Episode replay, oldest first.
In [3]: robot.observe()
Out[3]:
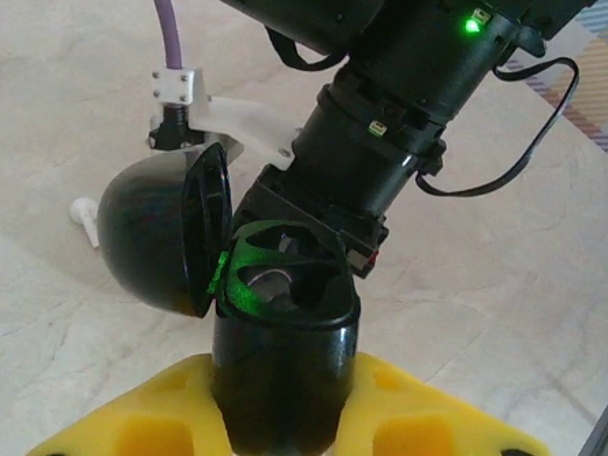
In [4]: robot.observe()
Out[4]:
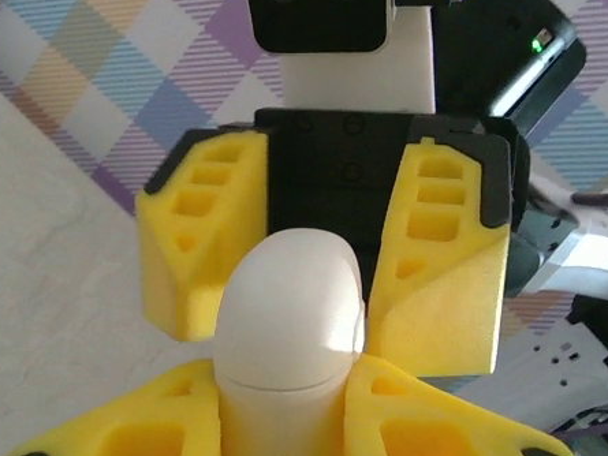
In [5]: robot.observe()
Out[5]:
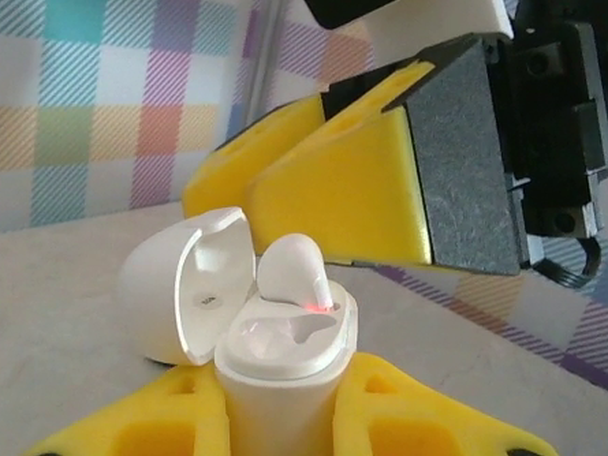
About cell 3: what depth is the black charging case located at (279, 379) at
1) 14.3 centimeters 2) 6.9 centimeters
2
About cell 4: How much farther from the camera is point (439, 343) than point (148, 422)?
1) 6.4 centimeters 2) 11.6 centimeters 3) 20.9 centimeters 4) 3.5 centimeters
4
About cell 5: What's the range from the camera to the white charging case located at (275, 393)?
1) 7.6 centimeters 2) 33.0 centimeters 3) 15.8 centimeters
1
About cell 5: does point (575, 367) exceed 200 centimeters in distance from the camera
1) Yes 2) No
2
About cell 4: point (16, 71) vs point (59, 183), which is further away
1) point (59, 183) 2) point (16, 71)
2
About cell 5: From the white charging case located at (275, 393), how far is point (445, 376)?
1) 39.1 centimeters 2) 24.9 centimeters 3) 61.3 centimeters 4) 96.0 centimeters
3
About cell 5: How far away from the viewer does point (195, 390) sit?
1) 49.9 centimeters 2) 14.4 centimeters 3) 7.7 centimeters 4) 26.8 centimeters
3
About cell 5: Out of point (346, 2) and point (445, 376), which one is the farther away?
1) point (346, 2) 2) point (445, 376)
2
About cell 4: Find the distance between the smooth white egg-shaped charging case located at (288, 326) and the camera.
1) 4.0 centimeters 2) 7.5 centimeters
2
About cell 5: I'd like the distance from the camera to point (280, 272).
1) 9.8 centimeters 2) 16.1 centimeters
1
